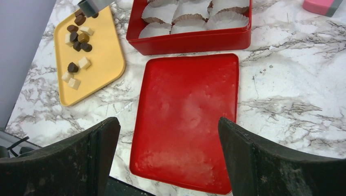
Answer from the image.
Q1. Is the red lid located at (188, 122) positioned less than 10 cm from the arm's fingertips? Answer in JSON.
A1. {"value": false}

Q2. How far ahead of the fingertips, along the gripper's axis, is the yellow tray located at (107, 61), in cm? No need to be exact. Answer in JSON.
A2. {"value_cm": 30}

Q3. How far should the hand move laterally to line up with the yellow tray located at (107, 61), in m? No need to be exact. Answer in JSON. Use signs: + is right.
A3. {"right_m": -0.17}

